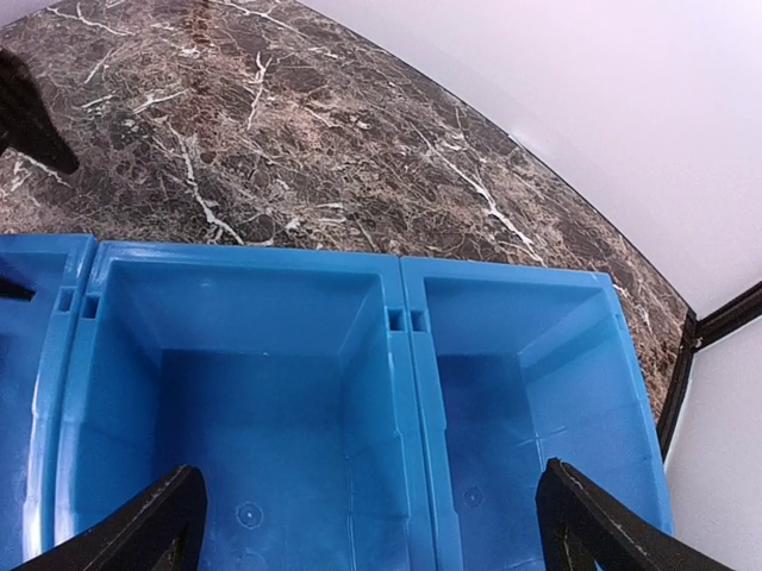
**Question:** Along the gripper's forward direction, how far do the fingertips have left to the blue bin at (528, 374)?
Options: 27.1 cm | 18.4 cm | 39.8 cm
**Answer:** 18.4 cm

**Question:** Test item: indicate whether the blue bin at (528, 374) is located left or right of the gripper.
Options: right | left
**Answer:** right

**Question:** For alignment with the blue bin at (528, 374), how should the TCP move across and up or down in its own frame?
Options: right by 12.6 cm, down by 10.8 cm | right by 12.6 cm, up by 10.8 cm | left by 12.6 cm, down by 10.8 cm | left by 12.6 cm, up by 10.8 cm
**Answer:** right by 12.6 cm, down by 10.8 cm

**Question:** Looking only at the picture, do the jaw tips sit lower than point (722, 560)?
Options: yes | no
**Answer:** no

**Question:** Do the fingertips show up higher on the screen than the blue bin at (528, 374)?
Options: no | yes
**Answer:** no

